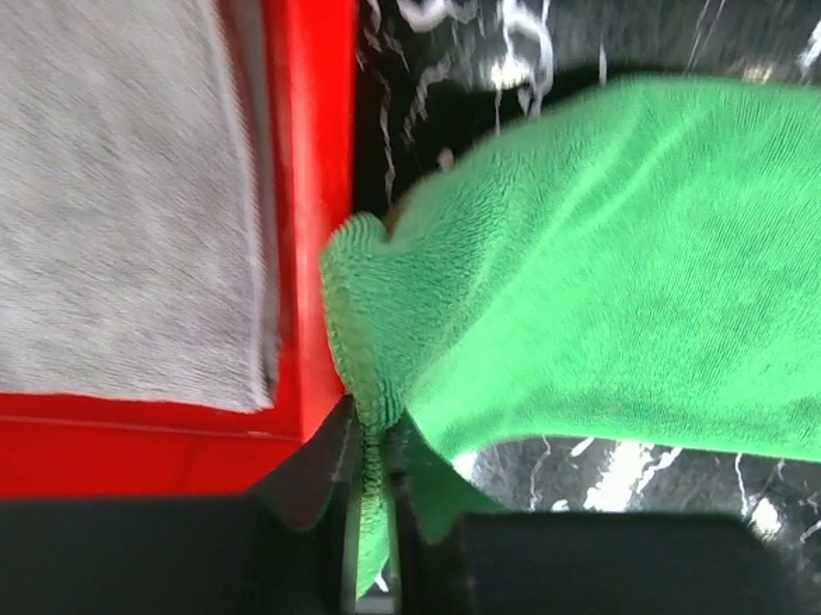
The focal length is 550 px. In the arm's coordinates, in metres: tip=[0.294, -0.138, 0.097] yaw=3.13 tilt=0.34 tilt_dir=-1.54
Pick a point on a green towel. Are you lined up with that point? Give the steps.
Green towel: pixel (611, 273)
Spot straight below the gripper: (380, 302)
Error right in the picture ≈ 0.087 m
Error up in the picture ≈ 0.011 m
Picture right, in the arm's axes = (cos(yaw), sin(yaw)) = (cos(3.13), sin(3.13)) = (-1.000, 0.012)
Picture up, in the arm's axes = (-sin(yaw), cos(yaw)) = (-0.012, -1.000)
Move = error right × picture right + error up × picture up = 0.087 × (-1.000, 0.012) + 0.011 × (-0.012, -1.000) = (-0.087, -0.010) m
Target = tip + move = (0.294, -0.138) + (-0.087, -0.010) = (0.207, -0.148) m
Length of the move = √((-0.087)² + (-0.010)²) = 0.088 m
Lined up (within 0.02 m)? 0.088 ≥ 0.02, so no
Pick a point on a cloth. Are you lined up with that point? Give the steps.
Cloth: pixel (104, 266)
Spot straight below the gripper: (380, 302)
Error right in the picture ≈ -0.100 m
Error up in the picture ≈ 0.015 m
Picture right, in the arm's axes = (cos(yaw), sin(yaw)) = (cos(3.13), sin(3.13)) = (-1.000, 0.012)
Picture up, in the arm's axes = (-sin(yaw), cos(yaw)) = (-0.012, -1.000)
Move = error right × picture right + error up × picture up = -0.100 × (-1.000, 0.012) + 0.015 × (-0.012, -1.000) = (0.100, -0.016) m
Target = tip + move = (0.294, -0.138) + (0.100, -0.016) = (0.394, -0.154) m
Length of the move = √(0.100² + (-0.016)²) = 0.101 m
Lined up (within 0.02 m)? 0.101 ≥ 0.02, so no
